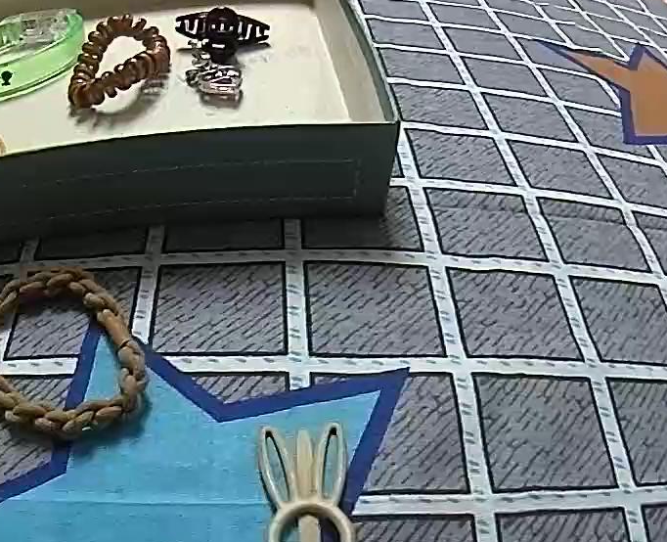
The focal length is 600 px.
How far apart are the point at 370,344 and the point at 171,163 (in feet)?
0.253

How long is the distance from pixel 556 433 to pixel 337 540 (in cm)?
6.6

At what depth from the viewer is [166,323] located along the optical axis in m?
0.161

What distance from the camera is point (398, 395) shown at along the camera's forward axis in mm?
150

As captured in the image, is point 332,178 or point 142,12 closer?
point 332,178

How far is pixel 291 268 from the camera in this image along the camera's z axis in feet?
0.581

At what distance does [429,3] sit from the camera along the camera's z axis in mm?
349

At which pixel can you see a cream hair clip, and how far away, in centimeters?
(306, 523), 12.3 centimeters

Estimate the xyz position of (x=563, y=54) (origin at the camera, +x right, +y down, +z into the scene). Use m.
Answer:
(0.134, -0.132, 0.319)

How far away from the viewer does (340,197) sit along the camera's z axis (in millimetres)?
189

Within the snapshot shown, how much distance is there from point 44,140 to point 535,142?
0.198 m

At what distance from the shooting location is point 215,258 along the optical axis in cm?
17.9

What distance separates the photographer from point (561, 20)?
36.4 cm

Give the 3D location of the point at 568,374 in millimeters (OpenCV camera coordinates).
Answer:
(67, 26, 160)

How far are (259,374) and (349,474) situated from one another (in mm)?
36

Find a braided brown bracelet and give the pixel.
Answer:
(57, 357)

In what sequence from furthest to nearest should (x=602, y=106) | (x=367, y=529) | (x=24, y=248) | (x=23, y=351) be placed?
1. (x=602, y=106)
2. (x=24, y=248)
3. (x=23, y=351)
4. (x=367, y=529)

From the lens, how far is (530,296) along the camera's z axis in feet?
0.589

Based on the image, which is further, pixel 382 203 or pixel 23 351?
pixel 382 203
